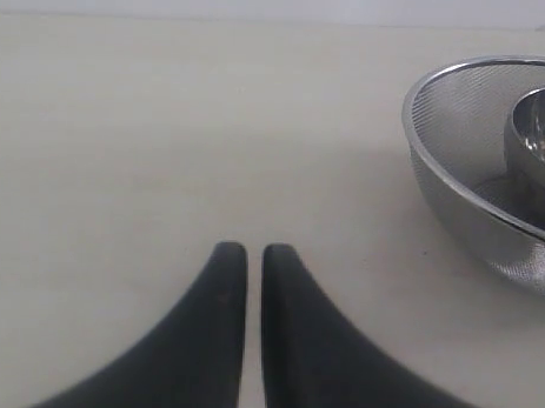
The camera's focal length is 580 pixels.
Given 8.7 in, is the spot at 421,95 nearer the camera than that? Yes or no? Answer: No.
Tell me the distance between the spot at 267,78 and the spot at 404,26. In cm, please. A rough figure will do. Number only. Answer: 20
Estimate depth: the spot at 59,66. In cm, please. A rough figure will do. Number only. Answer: 52
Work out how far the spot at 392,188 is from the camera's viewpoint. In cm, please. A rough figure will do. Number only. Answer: 40
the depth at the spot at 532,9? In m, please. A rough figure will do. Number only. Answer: 0.61
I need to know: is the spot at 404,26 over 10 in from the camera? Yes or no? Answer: Yes.
